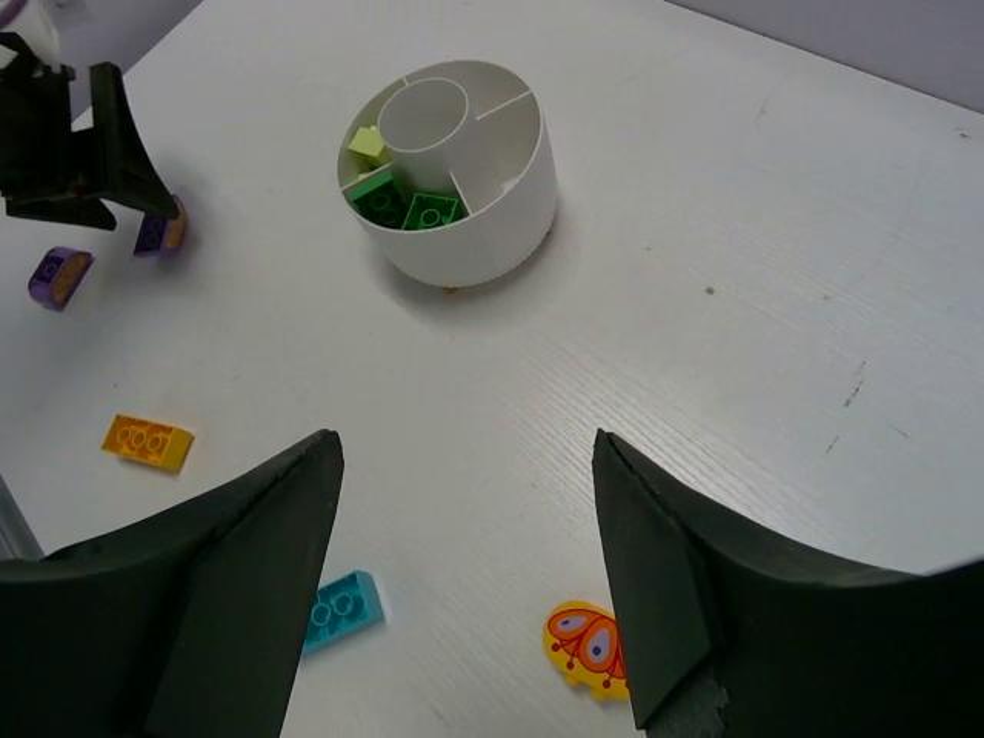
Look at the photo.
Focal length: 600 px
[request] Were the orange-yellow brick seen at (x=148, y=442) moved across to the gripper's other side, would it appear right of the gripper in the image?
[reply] Yes
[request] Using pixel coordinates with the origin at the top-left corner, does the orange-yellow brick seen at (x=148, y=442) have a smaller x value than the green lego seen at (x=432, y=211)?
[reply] Yes
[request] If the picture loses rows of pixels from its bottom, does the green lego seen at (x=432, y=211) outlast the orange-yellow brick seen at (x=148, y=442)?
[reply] Yes
